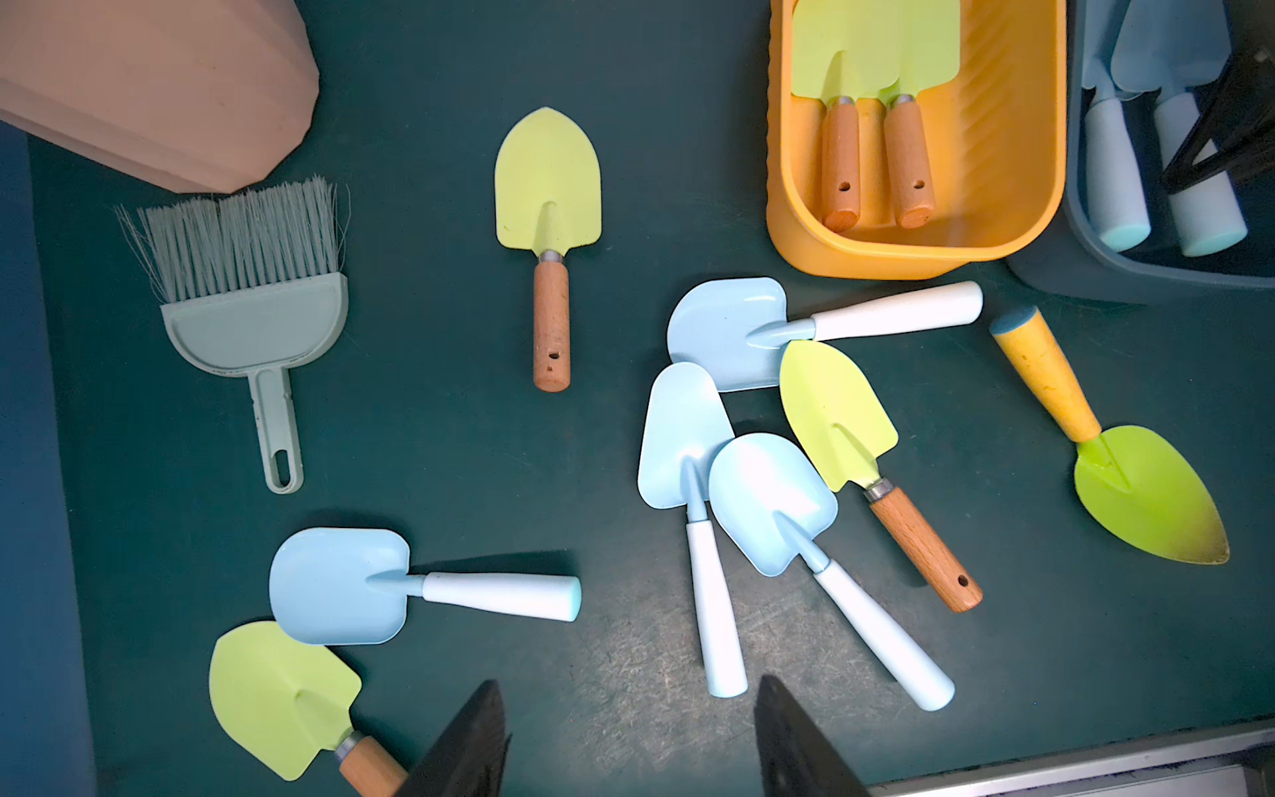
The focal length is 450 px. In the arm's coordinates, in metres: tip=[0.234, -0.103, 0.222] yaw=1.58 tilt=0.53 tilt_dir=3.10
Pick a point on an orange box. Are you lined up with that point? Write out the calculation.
Orange box: at (993, 117)
Where the gripper would land: (623, 519)
Gap right in the image ≈ 0.244 m
Gap up in the image ≈ 0.247 m
Image right, in the arm's axes = (cos(yaw), sin(yaw)) = (cos(1.58), sin(1.58)) = (-0.009, 1.000)
Image up, in the arm's axes = (-sin(yaw), cos(yaw)) = (-1.000, -0.009)
Move = gap right · image right + gap up · image up = 0.244 · (-0.009, 1.000) + 0.247 · (-1.000, -0.009) = (-0.249, 0.242) m
New position = tip + move = (0.234, -0.103) + (-0.249, 0.242) = (-0.015, 0.139) m
Distance to move = √((-0.249)² + 0.242²) = 0.347 m
Lined up (within 0.02 m)? 0.347 ≥ 0.02, so no
